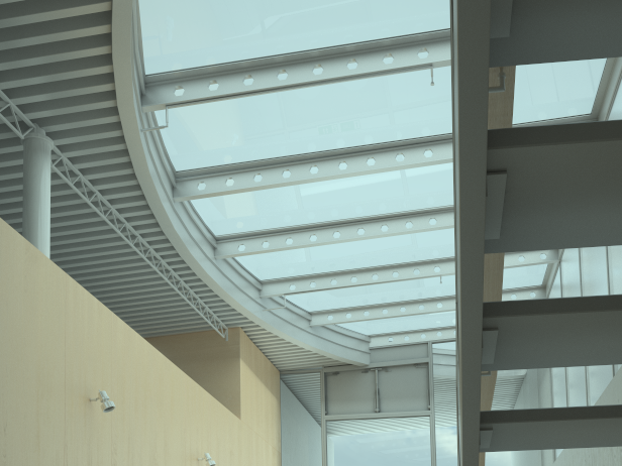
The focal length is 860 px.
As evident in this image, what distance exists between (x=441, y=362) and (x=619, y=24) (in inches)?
563

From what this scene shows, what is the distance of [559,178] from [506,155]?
0.15m

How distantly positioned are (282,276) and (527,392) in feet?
17.2

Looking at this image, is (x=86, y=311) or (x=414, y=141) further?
(x=414, y=141)

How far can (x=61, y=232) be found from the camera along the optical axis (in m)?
9.76

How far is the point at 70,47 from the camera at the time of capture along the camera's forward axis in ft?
23.0

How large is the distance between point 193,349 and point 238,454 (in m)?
1.82

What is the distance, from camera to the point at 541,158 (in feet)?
5.68

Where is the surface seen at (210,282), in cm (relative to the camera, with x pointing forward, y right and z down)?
(1130, -127, 63)

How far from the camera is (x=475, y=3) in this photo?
4.69ft

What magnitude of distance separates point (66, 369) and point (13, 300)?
2.92 feet

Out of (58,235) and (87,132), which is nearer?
(87,132)

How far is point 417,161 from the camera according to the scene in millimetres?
9551

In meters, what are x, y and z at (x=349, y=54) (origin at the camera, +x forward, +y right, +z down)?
(8.12, 0.35, -1.42)

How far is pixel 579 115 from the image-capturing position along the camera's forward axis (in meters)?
9.34

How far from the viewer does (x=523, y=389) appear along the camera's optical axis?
15.1m

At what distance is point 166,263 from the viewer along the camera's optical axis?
424 inches

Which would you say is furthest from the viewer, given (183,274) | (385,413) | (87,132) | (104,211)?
(385,413)

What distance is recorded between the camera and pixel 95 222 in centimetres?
972

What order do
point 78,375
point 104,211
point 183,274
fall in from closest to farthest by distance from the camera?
1. point 78,375
2. point 104,211
3. point 183,274

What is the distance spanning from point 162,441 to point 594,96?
18.3 ft

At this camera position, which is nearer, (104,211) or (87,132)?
(87,132)

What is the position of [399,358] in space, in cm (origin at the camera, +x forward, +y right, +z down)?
(1575, 159, 219)
